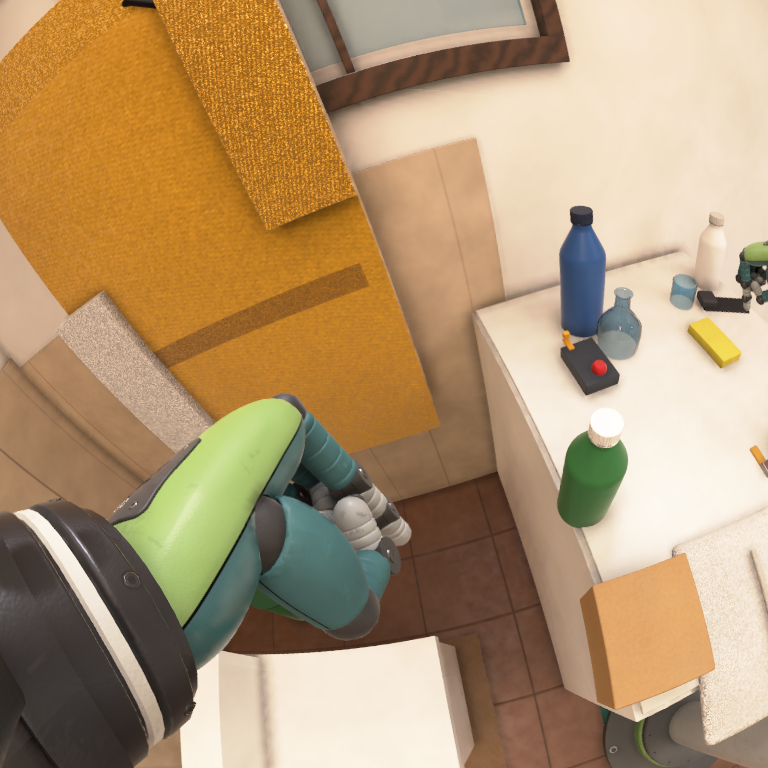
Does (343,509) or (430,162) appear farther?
(430,162)

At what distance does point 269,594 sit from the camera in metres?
0.090

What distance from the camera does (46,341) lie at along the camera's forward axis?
0.802 meters

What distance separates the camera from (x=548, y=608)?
0.964 meters

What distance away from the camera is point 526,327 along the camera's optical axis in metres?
0.843

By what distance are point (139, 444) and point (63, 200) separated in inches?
36.55

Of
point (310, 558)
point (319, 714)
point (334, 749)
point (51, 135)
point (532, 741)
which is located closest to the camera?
point (310, 558)

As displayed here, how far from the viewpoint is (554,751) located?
72.2 centimetres

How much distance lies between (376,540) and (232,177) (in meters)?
0.626

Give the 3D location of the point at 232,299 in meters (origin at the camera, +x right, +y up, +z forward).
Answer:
(-0.305, 0.170, 0.704)

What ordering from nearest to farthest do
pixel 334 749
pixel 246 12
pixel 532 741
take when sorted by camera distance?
1. pixel 246 12
2. pixel 334 749
3. pixel 532 741

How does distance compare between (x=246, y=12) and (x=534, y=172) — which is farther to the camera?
(x=534, y=172)

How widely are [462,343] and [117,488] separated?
1.351 meters

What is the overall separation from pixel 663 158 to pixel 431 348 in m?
0.856

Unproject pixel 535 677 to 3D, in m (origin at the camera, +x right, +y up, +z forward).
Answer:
(0.520, -1.007, 0.940)

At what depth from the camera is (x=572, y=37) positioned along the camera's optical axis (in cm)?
47.4

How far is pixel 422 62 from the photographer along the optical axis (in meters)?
0.504

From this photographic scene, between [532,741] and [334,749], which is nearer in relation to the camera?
[334,749]

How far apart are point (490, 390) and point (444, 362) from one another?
0.159 m

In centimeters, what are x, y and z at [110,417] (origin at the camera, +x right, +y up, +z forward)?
(-93.1, -11.4, 104.3)

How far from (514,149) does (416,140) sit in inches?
8.55

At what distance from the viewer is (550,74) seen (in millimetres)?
542

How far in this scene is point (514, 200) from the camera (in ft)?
2.470
